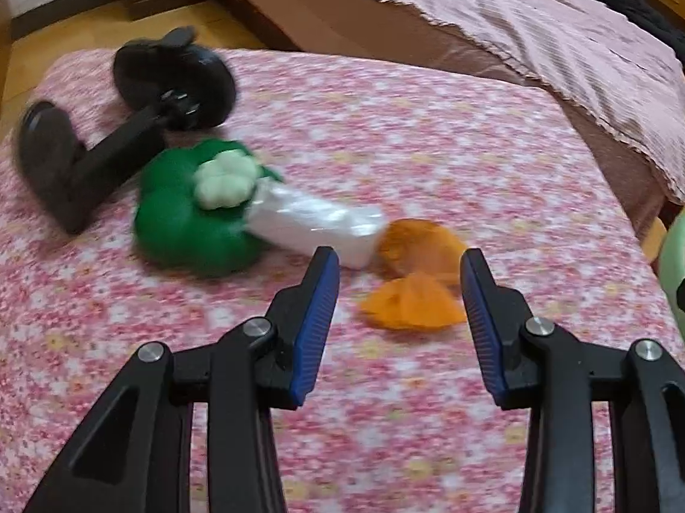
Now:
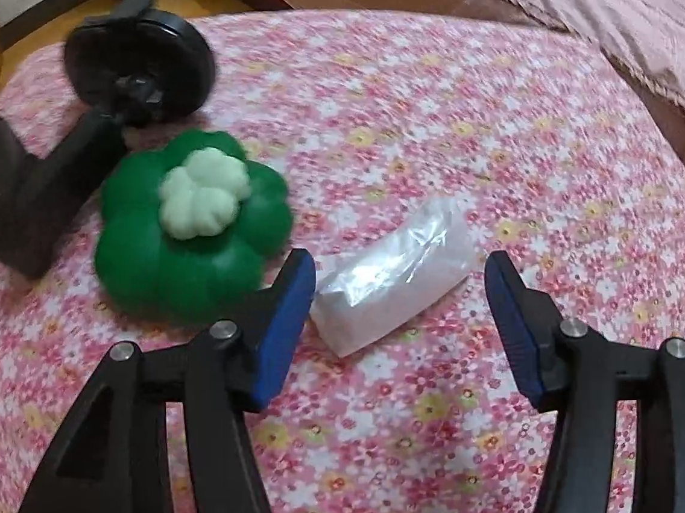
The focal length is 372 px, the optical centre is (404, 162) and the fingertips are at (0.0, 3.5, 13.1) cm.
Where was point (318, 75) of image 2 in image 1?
[313, 107]
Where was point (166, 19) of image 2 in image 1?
[202, 52]
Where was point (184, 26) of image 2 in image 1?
[214, 58]
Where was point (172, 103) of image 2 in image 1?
[203, 116]
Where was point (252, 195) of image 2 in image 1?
[262, 185]
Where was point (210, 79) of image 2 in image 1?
[231, 101]
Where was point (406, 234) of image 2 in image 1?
[367, 229]
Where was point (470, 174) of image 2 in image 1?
[421, 191]
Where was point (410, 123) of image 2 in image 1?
[379, 150]
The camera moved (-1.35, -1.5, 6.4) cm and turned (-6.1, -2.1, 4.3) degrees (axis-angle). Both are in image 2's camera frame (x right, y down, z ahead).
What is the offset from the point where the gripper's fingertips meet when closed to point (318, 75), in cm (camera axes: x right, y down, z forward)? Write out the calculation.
Match in image 1: (313, 107)
Lens distortion: small
Without the rotation = (313, 107) rotated by (6.1, 2.1, -4.3) degrees = (320, 73)
Disparity in x = 320 - 318 = 2 px, too small to triangulate
Estimated depth ≈ 22.4 cm
Right of the camera ≈ -5.4 cm
Down from the camera ≈ -5.4 cm
Offset = (right, down, depth) - fingertips = (-5.4, -5.4, 22.4) - (0.0, 3.5, 13.1) = (-5.4, -8.9, 9.3) cm
If I closed now, would that point be between the fingertips? no
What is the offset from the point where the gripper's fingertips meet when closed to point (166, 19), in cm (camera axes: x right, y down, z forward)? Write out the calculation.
Match in image 1: (202, 52)
Lens distortion: too large to triangulate
Estimated depth ≈ 14.2 cm
Right of the camera ≈ -11.5 cm
Down from the camera ≈ -6.9 cm
Offset = (right, down, depth) - fingertips = (-11.5, -6.9, 14.2) - (0.0, 3.5, 13.1) = (-11.5, -10.4, 1.1) cm
If I closed now, would that point be between the fingertips? no
